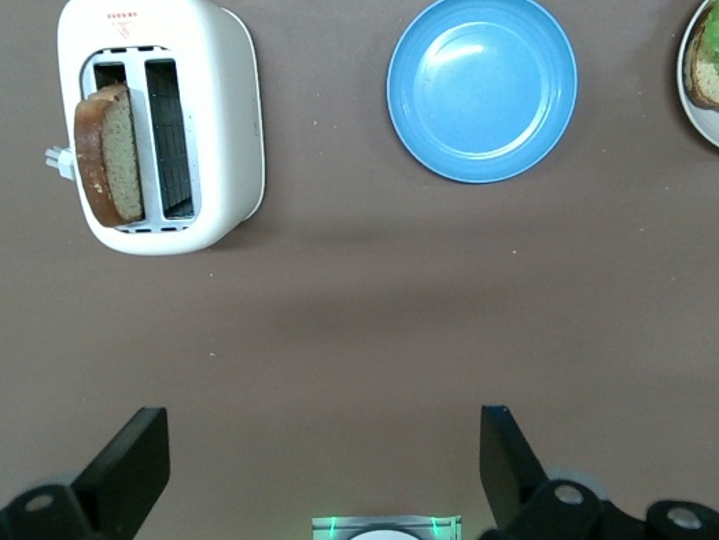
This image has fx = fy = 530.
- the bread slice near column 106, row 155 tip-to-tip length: 10.2 cm
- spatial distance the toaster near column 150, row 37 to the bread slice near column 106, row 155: 10.1 cm
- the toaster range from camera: 41.2 cm
